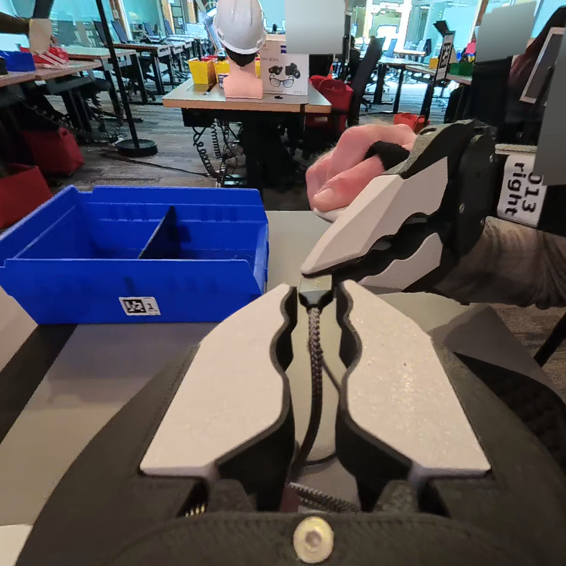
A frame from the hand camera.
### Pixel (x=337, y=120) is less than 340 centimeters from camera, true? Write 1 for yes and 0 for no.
1

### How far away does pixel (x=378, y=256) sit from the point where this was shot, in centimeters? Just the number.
16.5

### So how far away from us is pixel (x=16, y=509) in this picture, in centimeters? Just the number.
26.4

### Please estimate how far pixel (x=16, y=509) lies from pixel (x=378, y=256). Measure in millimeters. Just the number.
336

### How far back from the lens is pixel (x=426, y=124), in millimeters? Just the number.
3606

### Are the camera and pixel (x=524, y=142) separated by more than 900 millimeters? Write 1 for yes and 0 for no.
1

